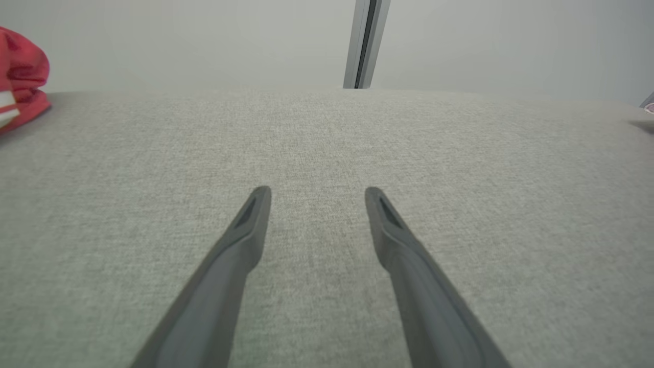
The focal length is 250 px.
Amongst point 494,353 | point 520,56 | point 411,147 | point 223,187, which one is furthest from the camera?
point 520,56

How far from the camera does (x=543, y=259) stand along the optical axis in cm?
11.9

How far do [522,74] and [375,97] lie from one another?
0.632 meters

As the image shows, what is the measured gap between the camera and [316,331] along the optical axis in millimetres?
90

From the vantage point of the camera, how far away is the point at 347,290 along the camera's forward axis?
10.2cm

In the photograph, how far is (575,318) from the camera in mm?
99

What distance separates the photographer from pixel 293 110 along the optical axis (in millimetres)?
220

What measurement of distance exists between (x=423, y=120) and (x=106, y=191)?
0.769ft

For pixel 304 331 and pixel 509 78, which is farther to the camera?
pixel 509 78

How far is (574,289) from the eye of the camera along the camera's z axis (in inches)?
4.28

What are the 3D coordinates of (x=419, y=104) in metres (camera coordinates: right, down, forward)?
(0.097, -0.076, 0.258)

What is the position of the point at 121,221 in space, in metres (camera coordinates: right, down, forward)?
(-0.098, 0.021, 0.117)

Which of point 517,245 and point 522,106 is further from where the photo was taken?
point 522,106

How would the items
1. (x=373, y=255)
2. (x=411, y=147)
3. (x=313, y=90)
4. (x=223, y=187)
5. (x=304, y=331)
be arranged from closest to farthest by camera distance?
(x=304, y=331) → (x=373, y=255) → (x=223, y=187) → (x=411, y=147) → (x=313, y=90)

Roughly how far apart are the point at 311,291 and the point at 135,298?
6.8 centimetres

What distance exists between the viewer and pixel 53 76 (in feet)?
1.452

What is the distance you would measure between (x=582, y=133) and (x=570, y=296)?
0.729ft

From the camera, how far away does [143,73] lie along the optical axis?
474 millimetres

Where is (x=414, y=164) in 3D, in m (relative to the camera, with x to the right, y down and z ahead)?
(0.059, -0.008, 0.168)

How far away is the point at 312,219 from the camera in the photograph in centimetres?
12.6

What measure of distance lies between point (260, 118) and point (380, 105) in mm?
116

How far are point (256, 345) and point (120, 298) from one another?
2.22 inches

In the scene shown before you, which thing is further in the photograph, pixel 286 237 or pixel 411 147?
pixel 411 147
